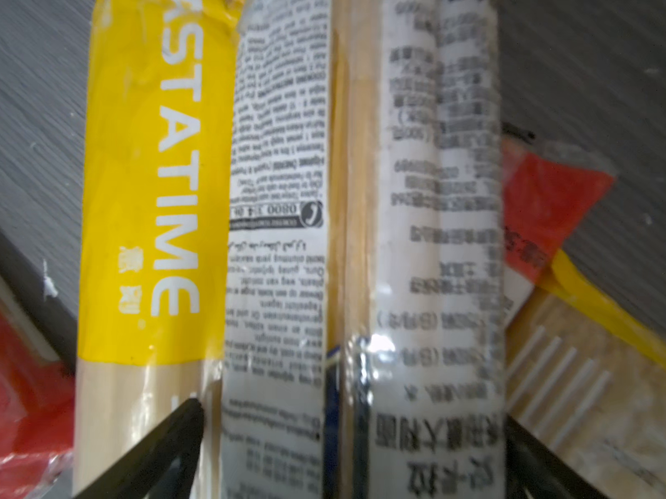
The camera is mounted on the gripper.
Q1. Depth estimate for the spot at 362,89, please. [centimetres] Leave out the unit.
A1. 7.2

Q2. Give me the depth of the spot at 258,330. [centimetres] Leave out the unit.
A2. 7.8

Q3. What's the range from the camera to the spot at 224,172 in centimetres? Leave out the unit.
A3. 9.6

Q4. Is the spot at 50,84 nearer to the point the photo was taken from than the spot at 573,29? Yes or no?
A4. no

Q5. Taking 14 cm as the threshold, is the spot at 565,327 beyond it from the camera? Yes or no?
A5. no

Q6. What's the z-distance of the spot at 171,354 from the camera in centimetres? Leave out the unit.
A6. 9.5

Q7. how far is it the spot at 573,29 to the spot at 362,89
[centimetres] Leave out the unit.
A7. 10.5

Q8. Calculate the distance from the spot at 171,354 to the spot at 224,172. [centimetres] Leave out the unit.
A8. 6.0

